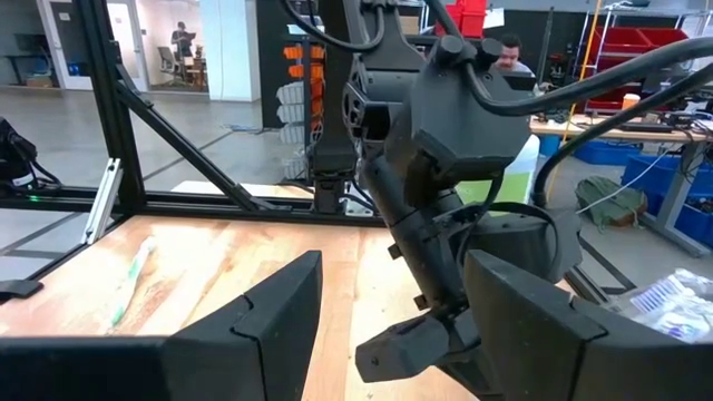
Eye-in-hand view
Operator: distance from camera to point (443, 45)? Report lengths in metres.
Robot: I'd say 0.187 m.
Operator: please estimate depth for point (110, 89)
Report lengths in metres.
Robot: 0.575 m.
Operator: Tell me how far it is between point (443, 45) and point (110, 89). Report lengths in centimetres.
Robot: Just about 59.9 cm.
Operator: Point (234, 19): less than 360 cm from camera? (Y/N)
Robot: N.
